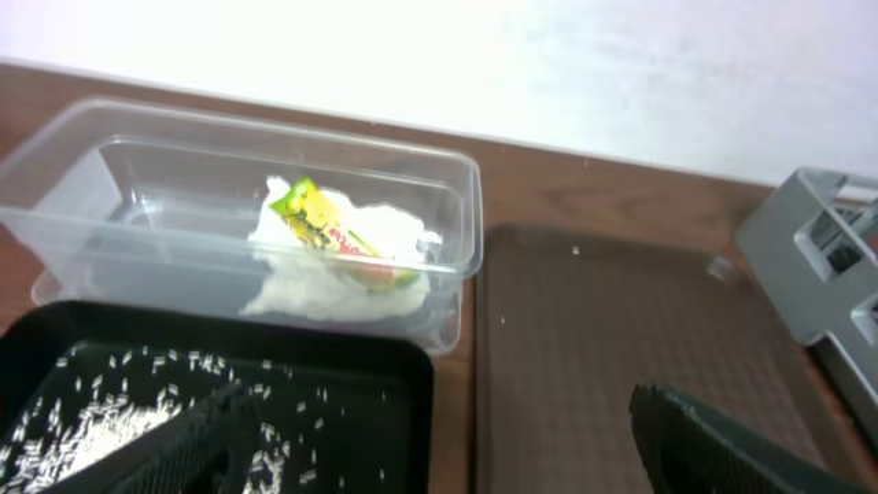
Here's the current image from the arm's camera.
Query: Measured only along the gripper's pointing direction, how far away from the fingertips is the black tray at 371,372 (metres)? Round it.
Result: Around 0.19 m.
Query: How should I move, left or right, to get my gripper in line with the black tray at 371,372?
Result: Left.
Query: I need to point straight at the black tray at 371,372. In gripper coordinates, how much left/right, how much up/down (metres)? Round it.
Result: Left by 0.05 m, down by 0.16 m.
